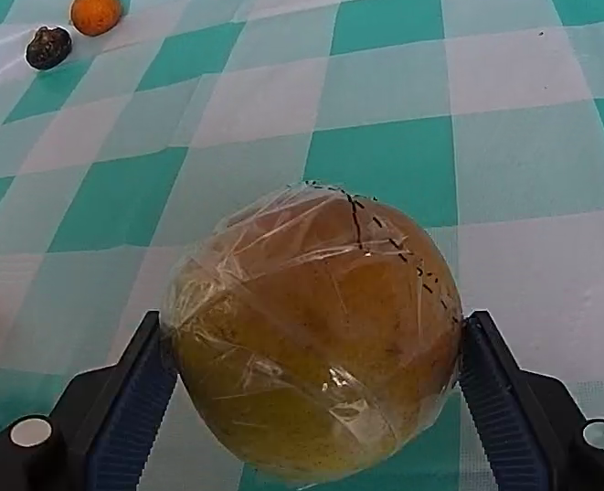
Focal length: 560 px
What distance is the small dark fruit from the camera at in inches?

14.2

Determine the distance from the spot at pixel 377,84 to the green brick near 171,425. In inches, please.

not in view

